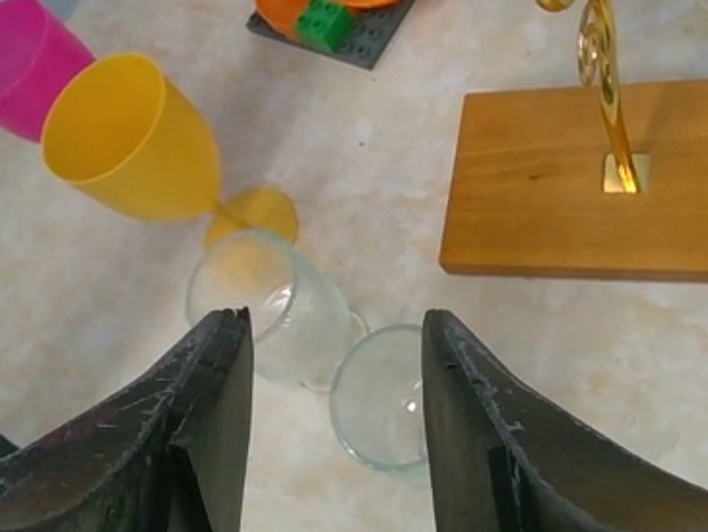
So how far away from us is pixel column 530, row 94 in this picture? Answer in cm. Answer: 52.5 centimetres or so.
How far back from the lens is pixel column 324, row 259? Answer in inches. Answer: 22.3 inches or so.
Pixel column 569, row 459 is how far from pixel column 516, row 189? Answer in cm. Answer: 43.2 centimetres
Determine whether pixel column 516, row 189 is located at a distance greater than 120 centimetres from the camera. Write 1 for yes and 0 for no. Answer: 0
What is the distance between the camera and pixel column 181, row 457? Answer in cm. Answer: Close to 8.8 centimetres.
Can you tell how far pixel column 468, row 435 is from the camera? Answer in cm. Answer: Its depth is about 9.6 centimetres.
